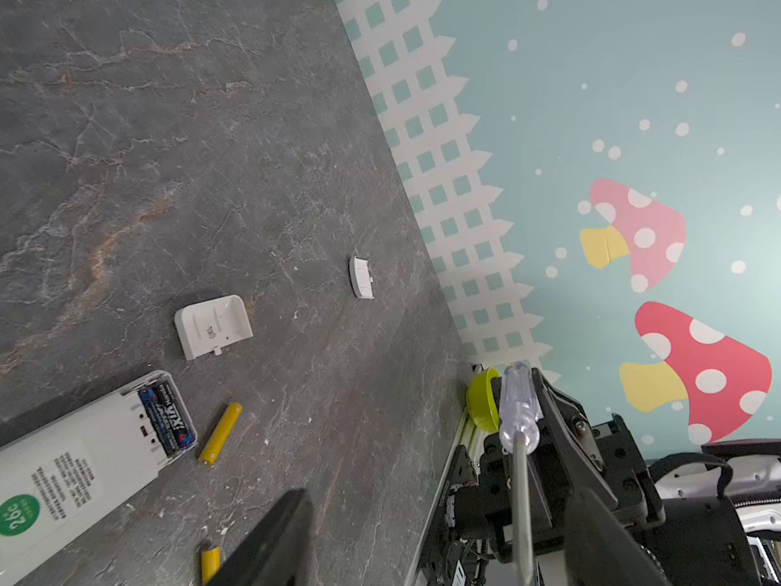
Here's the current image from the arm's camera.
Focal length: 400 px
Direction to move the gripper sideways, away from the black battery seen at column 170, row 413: right.
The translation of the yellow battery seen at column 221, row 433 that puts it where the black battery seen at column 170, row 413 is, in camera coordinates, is 1.6 cm to the left, 2.3 cm up and 3.2 cm back.
